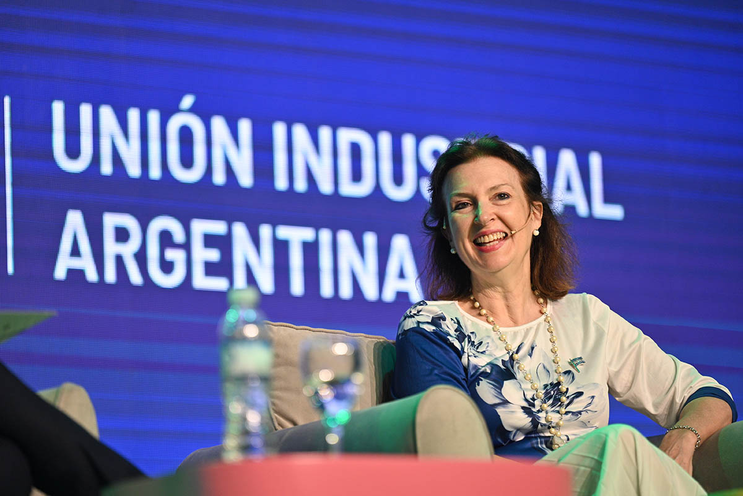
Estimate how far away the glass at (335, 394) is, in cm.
417.0
